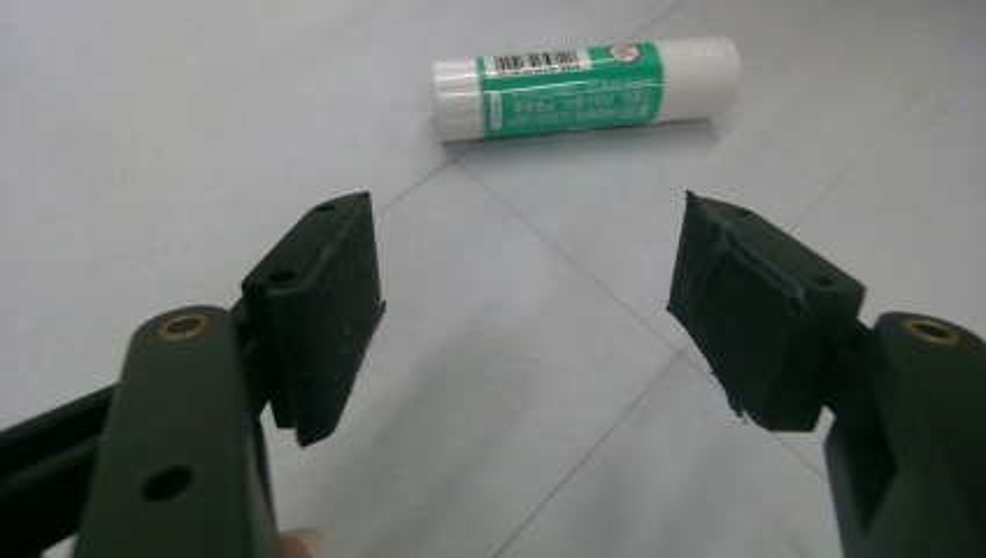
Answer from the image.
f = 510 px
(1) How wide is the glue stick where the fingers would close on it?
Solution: 0.023 m
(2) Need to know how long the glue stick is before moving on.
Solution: 0.095 m
